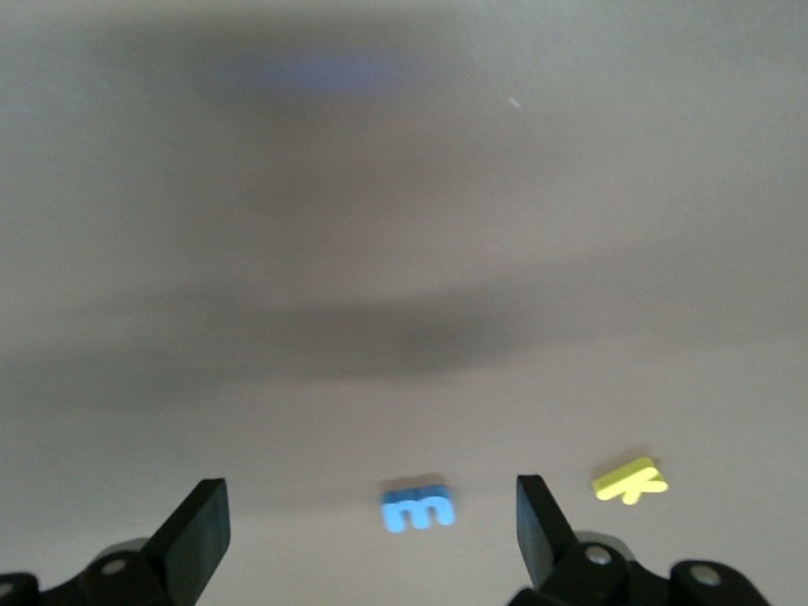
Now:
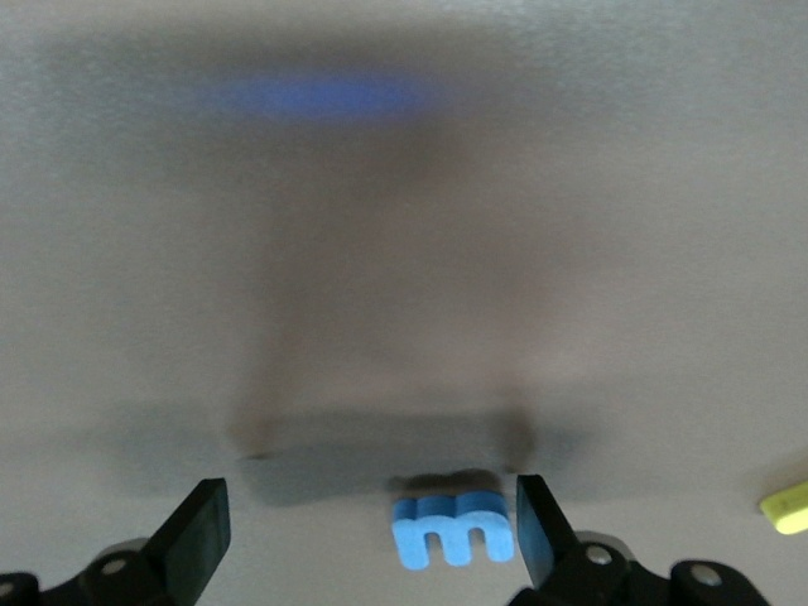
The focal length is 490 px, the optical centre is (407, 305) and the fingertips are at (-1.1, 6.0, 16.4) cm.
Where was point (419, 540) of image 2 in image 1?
[397, 515]
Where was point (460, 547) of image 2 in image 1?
[422, 518]
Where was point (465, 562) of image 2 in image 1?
[425, 526]
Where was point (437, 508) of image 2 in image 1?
[407, 496]
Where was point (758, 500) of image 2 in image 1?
[594, 480]
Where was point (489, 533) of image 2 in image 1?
[438, 509]
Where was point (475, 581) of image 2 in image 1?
[431, 537]
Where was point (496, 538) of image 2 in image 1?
[443, 511]
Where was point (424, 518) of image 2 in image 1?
[400, 502]
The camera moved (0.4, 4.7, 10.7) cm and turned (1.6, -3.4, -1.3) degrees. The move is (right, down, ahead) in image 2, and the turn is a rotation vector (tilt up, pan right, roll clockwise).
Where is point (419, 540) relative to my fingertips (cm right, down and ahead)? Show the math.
Match in image 1: (397, 515)
Lens distortion: small
Without the rotation = (397, 515) rotated by (-1.6, 3.4, 1.3) degrees = (421, 532)
Disparity in y = 532 - 540 = -8 px, too small to triangulate
Depth ≈ 14.8 cm
Right of the camera = (x - centre x) · depth / focal length = (419 - 407) · 14.8 / 490 = 0.4 cm
Down from the camera = (y - centre y) · depth / focal length = (540 - 305) · 14.8 / 490 = 7.1 cm
From the fingertips = (right, down, depth) - fingertips = (0.4, 7.1, 14.8) - (-1.1, 6.0, 16.4) = (1.5, 1.1, -1.6) cm
Between the fingers? maybe
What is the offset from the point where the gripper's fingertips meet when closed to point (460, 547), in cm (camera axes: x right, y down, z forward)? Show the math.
Match in image 1: (422, 518)
Lens distortion: small
Without the rotation = (422, 518) rotated by (-1.6, 3.4, 1.3) degrees = (446, 536)
Disparity in x = 446 - 460 = -14 px
Pixels from centre = 446 - 407 = 39 px
Depth = (focal length · move right - pixels from centre · move ahead) / disparity = (490 · 0.4 - 39 · 10.7) / (-14) = (196 - 417.3) / (-14) = -221.3 / (-14) = 15.8 cm
Right of the camera = (x - centre x) · depth / focal length = (460 - 407) · 15.8 / 490 = 1.7 cm
Down from the camera = (y - centre y) · depth / focal length = (547 - 305) · 15.8 / 490 = 7.8 cm
From the fingertips = (right, down, depth) - fingertips = (1.7, 7.8, 15.8) - (-1.1, 6.0, 16.4) = (2.8, 1.8, -0.6) cm
Between the fingers? no
